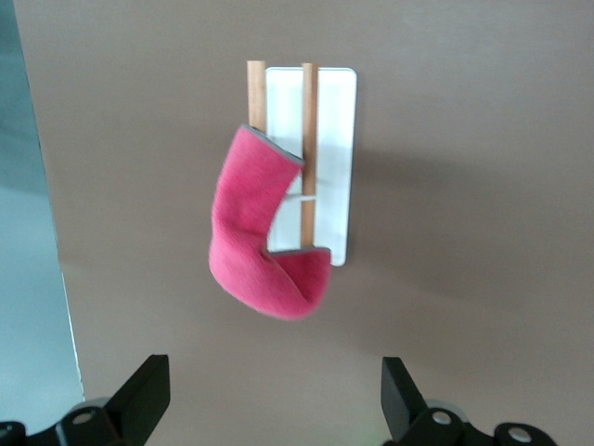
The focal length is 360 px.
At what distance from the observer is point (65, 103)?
499mm

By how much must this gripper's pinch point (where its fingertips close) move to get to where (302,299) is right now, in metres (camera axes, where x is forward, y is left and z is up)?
(0.151, -0.012, -0.001)

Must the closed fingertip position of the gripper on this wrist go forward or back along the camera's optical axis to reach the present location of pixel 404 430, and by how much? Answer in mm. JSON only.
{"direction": "back", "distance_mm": 48}

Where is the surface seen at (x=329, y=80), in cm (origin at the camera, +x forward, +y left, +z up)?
(39.8, -3.2, 16.2)

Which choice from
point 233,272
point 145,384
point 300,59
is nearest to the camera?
point 145,384

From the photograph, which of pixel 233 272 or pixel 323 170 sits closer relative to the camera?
pixel 233 272

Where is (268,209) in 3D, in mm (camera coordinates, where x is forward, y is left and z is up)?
(298, 26, 14)

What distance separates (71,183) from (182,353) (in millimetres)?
330

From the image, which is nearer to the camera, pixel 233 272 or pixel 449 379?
pixel 233 272

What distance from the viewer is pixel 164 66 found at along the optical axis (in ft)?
1.46

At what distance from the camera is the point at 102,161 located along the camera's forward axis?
1.701ft

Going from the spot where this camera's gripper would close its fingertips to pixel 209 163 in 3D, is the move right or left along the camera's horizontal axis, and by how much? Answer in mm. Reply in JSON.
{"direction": "left", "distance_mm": 110}

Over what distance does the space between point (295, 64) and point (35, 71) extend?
14.63 inches

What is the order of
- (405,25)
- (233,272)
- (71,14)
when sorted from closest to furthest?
(233,272)
(405,25)
(71,14)

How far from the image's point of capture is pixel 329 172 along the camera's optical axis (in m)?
0.44

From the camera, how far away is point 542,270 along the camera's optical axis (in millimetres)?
422

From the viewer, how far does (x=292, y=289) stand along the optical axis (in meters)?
0.31

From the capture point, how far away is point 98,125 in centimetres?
49.9

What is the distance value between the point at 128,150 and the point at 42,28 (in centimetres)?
18.4

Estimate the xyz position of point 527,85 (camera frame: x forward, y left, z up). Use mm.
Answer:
(360, -230, 143)

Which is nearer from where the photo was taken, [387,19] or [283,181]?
[283,181]

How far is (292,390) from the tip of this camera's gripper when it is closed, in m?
0.47

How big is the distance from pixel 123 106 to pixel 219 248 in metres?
0.32

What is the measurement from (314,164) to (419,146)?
0.468 feet

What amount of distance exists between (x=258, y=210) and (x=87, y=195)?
1.284ft

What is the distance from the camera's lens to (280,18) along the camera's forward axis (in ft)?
1.29

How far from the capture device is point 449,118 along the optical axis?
388 mm
